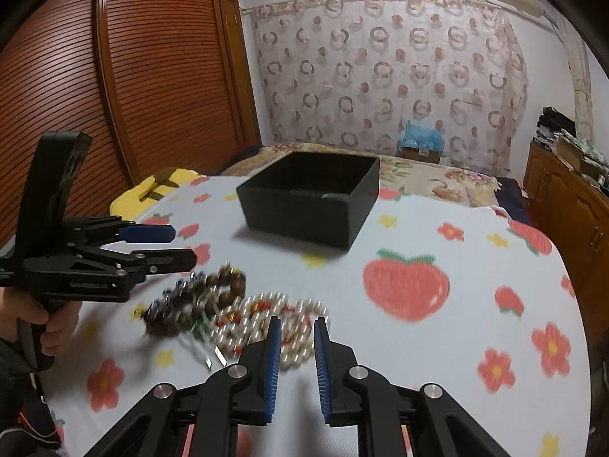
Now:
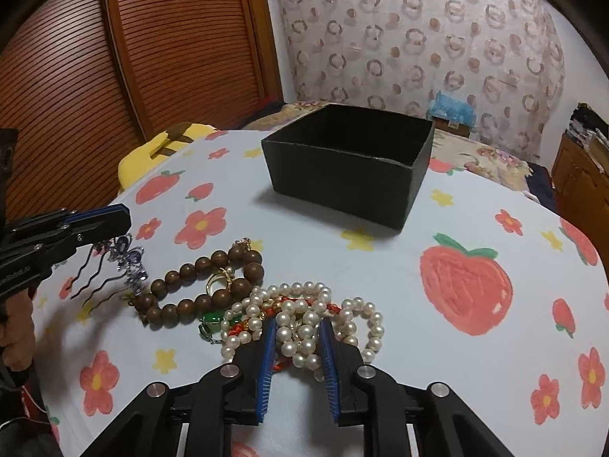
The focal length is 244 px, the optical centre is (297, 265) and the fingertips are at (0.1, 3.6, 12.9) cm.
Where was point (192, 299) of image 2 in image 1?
[188, 313]
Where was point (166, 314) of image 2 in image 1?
[168, 323]
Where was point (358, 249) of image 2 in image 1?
[313, 267]
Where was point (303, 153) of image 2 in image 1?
[269, 196]
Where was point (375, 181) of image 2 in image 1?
[323, 214]
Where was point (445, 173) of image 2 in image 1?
[393, 200]
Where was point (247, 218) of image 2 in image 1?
[228, 250]
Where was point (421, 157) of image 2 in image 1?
[358, 192]
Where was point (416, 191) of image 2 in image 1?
[364, 218]
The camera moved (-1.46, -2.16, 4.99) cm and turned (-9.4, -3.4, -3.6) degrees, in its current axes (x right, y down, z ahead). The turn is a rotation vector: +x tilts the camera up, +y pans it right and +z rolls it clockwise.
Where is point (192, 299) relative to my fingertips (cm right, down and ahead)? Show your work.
In image 1: (188, 313)
Lens distortion: small
Corrected for the turn = (188, 313) rotated by (9.4, 3.4, 3.6) degrees = (205, 266)
Shift in y = 266 − 299 = -33 px
Pixels from centre = 266 − 265 = 1 px
Depth = (focal length × move down − pixels from centre × move ahead) / shift = (244 × (-2.16) − 1 × 4.99) / (-33) = (-527.04 − 4.99) / (-33) = -532.03 / (-33) = 16.1 cm
Right of the camera ≈ -7.5 cm
Down from the camera ≈ 2.5 cm
From the fingertips = (right, down, depth) − fingertips = (-7.5, 2.5, 16.1) − (0.1, 3.6, 12.9) = (-7.6, -1.1, 3.2) cm
Between the fingers? no
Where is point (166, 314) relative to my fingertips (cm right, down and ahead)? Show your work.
In image 1: (168, 323)
Lens distortion: significant, but it mostly cancels in the depth
Corrected for the turn = (168, 323) rotated by (9.4, 3.4, 3.6) degrees = (187, 274)
Shift in y = 274 − 314 = -40 px
Pixels from centre = 274 − 265 = 9 px
Depth = (focal length × move down − pixels from centre × move ahead) / shift = (244 × (-2.16) − 9 × 4.99) / (-40) = (-527.04 − 44.91) / (-40) = -571.95 / (-40) = 14.3 cm
Right of the camera ≈ -8.8 cm
Down from the camera ≈ 3.3 cm
From the fingertips = (right, down, depth) − fingertips = (-8.8, 3.3, 14.3) − (0.1, 3.6, 12.9) = (-8.9, -0.3, 1.4) cm
Between the fingers? no
